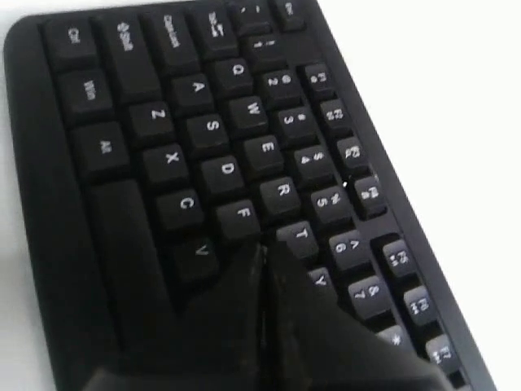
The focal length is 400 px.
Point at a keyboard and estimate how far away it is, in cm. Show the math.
Position in the image: (190, 130)
Edge pixels: (25, 224), (402, 190)
Span in the image = √((402 − 25)² + (224 − 190)²) = 379 px
True span ≈ 14.8 cm
Depth = focal length × true span ÷ span in the image = 400 × 14.8 ÷ 379 = 15.6 cm
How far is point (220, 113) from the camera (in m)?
0.17
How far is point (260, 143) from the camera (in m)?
0.16
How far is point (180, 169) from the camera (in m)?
0.15
